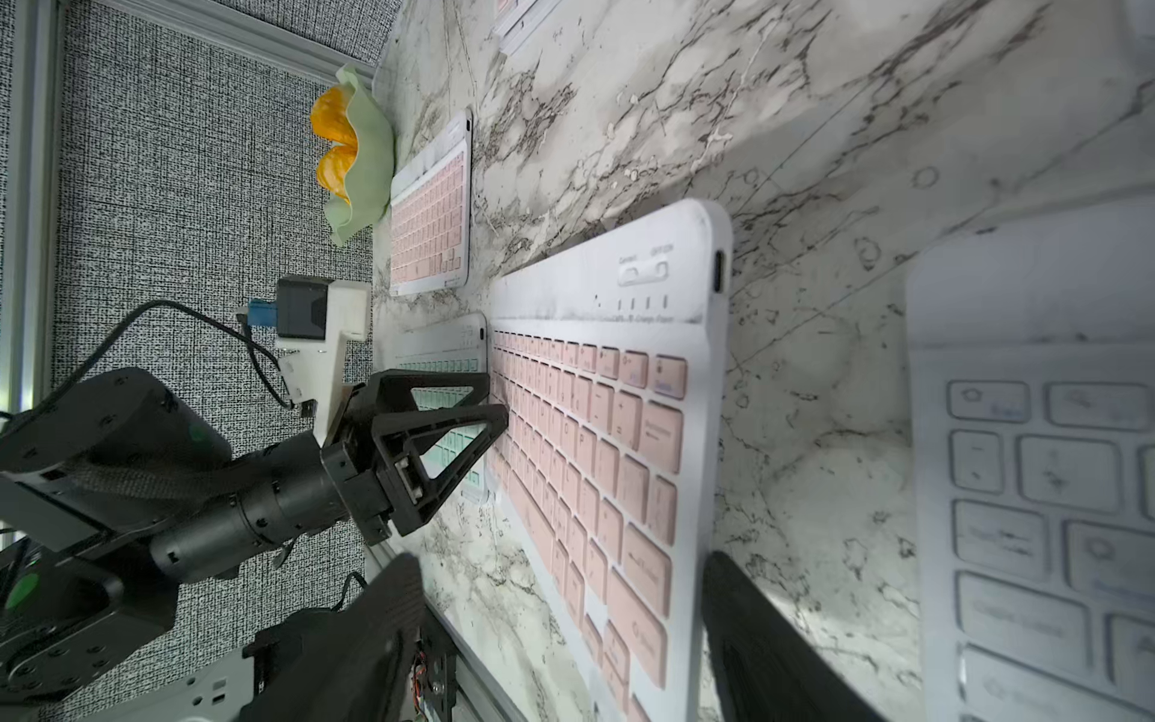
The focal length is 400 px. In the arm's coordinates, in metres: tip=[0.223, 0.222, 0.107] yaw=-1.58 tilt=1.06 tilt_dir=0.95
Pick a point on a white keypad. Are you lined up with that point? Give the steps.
White keypad: at (976, 447)
Where the gripper would land if lowered vertically: (640, 555)
Gap right in the image: about 0.054 m
Gap up in the image: about 0.028 m
Image right, in the arm's axes = (cos(yaw), sin(yaw)) = (cos(-1.58), sin(-1.58)) = (-0.009, -1.000)
Image up, in the arm's axes = (-sin(yaw), cos(yaw)) = (1.000, -0.009)
Move = gap right * image right + gap up * image up = 0.054 * (-0.009, -1.000) + 0.028 * (1.000, -0.009) = (0.028, -0.054) m
Goal = tip + move = (0.223, 0.222) + (0.028, -0.054) = (0.251, 0.168) m
Length of the move = sqrt(0.028^2 + (-0.054)^2) = 0.061 m
Lined up (within 0.02 m)? 0.061 >= 0.02, so no
